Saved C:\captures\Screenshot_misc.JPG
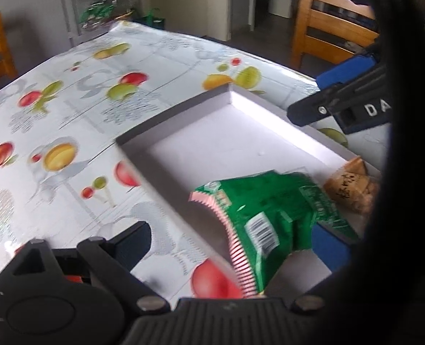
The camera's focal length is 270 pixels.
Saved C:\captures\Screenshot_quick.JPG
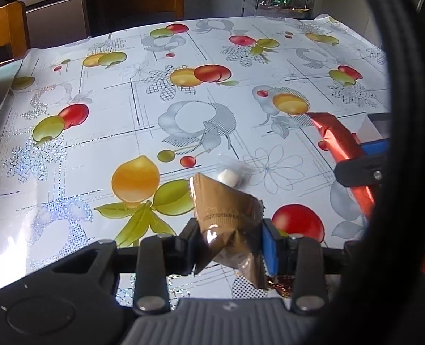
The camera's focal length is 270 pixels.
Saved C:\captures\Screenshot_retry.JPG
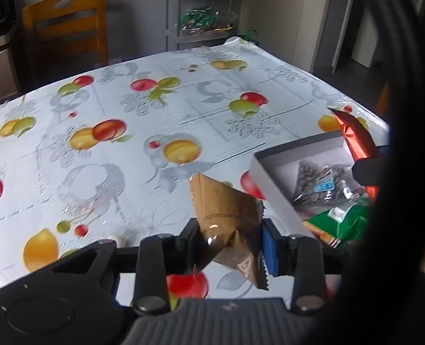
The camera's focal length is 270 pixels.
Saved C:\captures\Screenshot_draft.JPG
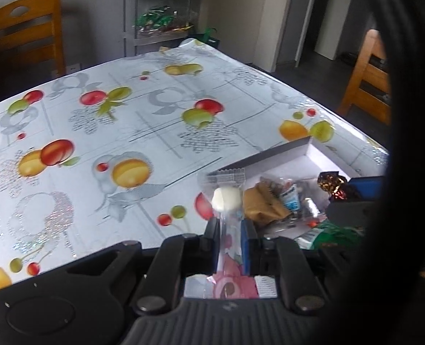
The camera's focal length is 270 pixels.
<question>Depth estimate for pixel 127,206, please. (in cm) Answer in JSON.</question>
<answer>{"value_cm": 31.9}</answer>
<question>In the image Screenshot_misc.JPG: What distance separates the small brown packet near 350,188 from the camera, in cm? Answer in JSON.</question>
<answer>{"value_cm": 24.6}</answer>
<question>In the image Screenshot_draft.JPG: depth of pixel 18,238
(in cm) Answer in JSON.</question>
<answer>{"value_cm": 26.3}</answer>
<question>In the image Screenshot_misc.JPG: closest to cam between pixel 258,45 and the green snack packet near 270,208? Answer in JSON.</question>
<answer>{"value": "green snack packet near 270,208"}</answer>
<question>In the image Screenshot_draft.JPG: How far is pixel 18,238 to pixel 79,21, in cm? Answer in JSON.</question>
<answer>{"value_cm": 128.9}</answer>
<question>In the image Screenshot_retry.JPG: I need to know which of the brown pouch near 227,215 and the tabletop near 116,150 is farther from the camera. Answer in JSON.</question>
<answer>{"value": "tabletop"}</answer>
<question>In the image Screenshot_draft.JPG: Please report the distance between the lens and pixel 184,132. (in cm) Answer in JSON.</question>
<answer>{"value_cm": 42.7}</answer>
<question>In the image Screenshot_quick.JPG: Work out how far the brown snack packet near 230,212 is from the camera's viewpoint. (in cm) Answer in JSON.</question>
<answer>{"value_cm": 13.9}</answer>
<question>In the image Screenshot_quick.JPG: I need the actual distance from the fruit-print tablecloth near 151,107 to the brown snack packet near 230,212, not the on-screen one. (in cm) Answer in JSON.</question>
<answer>{"value_cm": 26.0}</answer>
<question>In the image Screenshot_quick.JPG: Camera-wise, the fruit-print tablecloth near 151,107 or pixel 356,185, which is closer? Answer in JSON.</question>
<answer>{"value": "pixel 356,185"}</answer>
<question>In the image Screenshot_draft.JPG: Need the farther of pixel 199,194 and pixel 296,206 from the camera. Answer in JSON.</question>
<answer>{"value": "pixel 199,194"}</answer>
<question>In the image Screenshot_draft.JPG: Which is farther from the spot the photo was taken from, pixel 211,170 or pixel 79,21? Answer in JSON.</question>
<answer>{"value": "pixel 79,21"}</answer>
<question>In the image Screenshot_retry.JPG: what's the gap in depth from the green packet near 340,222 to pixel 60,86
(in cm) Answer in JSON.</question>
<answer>{"value_cm": 28.6}</answer>
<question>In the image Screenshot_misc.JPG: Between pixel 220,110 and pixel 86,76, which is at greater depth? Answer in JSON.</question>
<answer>{"value": "pixel 86,76"}</answer>
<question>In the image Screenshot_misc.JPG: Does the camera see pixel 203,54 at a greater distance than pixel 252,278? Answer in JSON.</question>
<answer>{"value": true}</answer>
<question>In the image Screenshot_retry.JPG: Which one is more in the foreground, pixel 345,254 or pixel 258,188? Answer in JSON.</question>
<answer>{"value": "pixel 345,254"}</answer>
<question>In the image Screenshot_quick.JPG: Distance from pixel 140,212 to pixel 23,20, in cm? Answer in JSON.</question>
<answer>{"value_cm": 55.7}</answer>
